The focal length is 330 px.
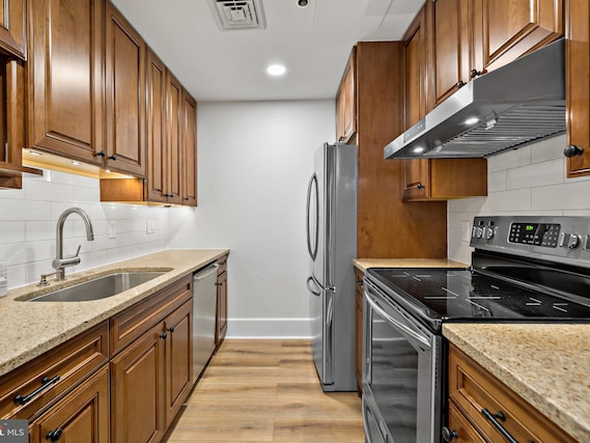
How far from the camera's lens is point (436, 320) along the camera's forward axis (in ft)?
3.39

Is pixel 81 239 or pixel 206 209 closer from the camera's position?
pixel 81 239

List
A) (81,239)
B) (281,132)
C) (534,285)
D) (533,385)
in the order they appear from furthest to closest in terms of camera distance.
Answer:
(281,132) > (81,239) > (534,285) > (533,385)

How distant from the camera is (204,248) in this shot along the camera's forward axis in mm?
3440

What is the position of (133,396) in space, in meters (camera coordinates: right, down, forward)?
(-0.68, 0.73, 1.37)

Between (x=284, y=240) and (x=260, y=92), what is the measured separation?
1468 mm

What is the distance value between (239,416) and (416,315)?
1463mm

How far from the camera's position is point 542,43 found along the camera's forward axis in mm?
1083

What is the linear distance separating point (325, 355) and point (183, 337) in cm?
98

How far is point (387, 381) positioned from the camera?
1.47 metres

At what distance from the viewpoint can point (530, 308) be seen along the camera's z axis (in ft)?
3.73

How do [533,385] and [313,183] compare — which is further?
[313,183]

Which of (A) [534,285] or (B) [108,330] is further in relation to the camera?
(A) [534,285]

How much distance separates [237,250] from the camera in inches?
136

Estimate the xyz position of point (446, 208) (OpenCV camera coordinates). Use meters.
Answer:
(1.07, -0.10, 2.39)

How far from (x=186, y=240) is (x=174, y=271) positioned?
5.00 feet

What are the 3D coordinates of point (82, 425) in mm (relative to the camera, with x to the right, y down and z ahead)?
(-676, 649, 1042)

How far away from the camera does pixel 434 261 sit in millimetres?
2227

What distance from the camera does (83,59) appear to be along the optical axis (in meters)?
1.55

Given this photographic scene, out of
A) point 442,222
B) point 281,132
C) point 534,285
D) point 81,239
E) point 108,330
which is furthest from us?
point 281,132

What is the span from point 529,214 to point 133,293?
183cm

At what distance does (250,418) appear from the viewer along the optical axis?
2.03 meters

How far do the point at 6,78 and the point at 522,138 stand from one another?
209 cm
